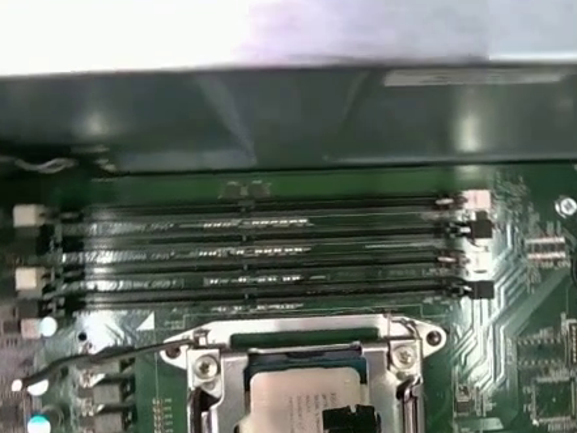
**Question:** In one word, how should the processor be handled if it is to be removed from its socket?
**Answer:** Gently

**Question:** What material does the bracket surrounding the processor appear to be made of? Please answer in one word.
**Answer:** Metal

**Question:** Based on this photo, what's the distance between the spot at pixel (575, 143) and the spot at pixel (12, 217)? Report lengths in millimeters.
**Answer:** 192 millimeters

**Question:** Depth of the spot at pixel (548, 124) from the viewer? Report lengths in millimeters.
**Answer:** 128 millimeters

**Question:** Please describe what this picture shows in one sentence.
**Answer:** The picture shows the inside of a computer, with a green circuit board carrying a row of long memory slots and a processor seated in a metal socket frame.

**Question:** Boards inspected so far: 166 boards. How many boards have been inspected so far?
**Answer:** So far, 166 boards have been inspected.

**Question:** Length of the straight line joining the spot at pixel (46, 220) and the cpu at (291, 414)? Report lengths in millimeters.
**Answer:** 104 millimeters

**Question:** Which of the spot at pixel (575, 143) and the spot at pixel (121, 204) is at the front, depth-wise?
**Answer:** the spot at pixel (575, 143)

